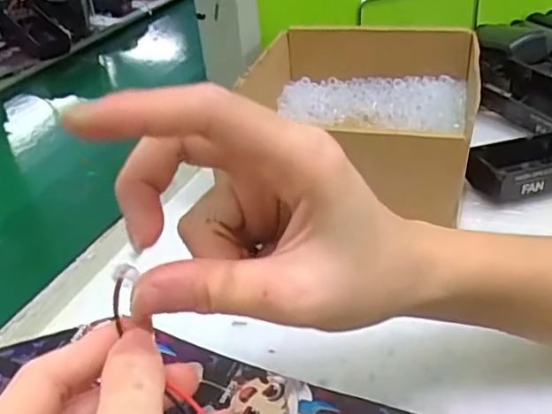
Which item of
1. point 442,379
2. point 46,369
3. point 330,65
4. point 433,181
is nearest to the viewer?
point 46,369

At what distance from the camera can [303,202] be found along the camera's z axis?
18.3 cm

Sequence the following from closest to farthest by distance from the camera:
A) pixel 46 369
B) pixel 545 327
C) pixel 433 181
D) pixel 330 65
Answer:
1. pixel 46 369
2. pixel 545 327
3. pixel 433 181
4. pixel 330 65

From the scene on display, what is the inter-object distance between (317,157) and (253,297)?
0.048 m

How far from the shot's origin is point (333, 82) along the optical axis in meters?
0.555

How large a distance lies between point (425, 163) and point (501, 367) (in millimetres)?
129

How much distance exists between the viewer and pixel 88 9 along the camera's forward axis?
33.43 inches

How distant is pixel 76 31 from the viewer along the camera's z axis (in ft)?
2.646

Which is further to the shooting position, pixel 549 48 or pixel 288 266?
pixel 549 48

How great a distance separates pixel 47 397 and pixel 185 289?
0.161 ft

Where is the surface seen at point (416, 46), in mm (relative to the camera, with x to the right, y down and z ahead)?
(126, -144, 528)

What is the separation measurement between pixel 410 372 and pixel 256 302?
0.135 metres

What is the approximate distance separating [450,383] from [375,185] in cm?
13.6

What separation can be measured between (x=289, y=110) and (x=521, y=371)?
315 mm

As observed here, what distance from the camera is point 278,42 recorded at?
0.550 m

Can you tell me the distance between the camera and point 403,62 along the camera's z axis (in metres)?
0.551

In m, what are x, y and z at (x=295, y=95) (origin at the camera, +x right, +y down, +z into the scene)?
(0.018, -0.103, 0.545)

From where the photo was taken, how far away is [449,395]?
27.6cm

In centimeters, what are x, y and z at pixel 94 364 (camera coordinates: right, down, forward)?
(-5.5, 4.8, 17.9)

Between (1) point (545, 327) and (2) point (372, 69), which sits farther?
(2) point (372, 69)

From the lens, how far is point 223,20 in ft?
1.649

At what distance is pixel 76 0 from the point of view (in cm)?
79.8

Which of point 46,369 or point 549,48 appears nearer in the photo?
point 46,369
